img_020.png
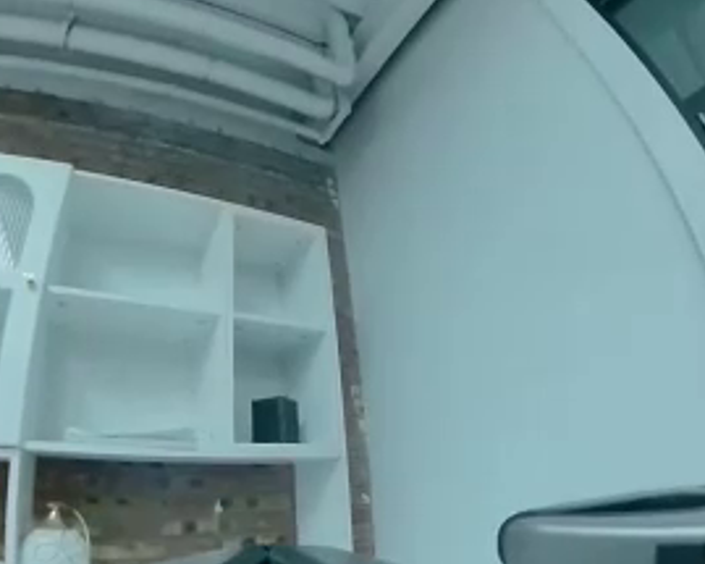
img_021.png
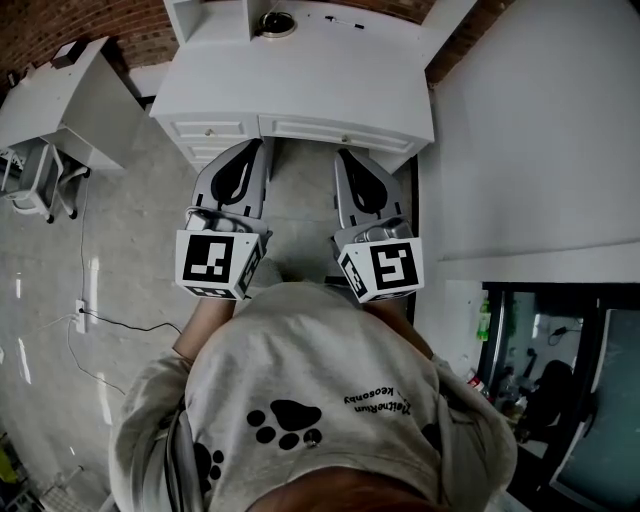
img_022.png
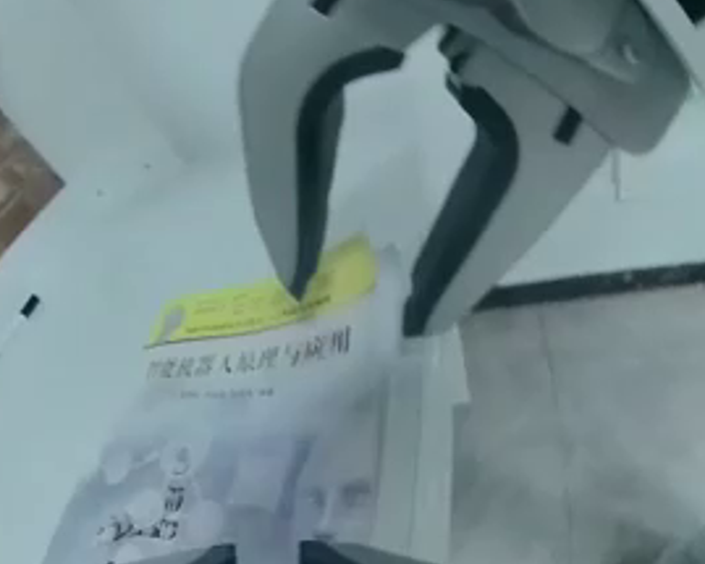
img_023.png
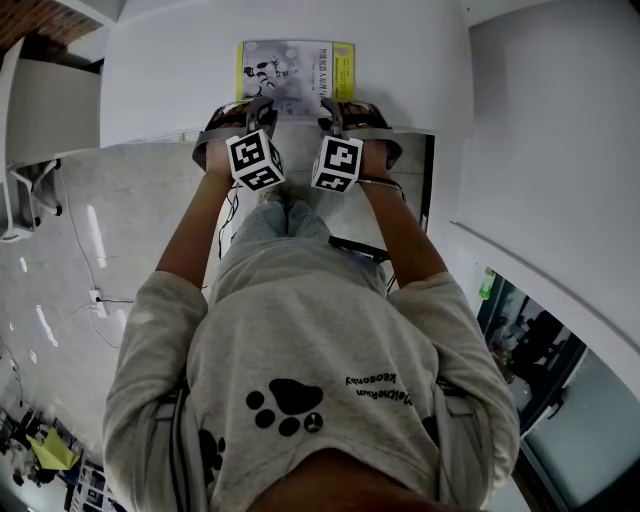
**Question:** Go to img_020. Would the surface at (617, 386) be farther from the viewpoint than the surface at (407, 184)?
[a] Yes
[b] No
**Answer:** b

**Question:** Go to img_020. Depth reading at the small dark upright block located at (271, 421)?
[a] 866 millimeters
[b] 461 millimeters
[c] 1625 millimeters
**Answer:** a

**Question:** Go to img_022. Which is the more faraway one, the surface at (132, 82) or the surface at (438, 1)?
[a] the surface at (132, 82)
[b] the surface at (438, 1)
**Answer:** a

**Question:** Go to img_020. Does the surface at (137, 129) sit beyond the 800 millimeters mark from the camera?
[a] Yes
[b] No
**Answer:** a

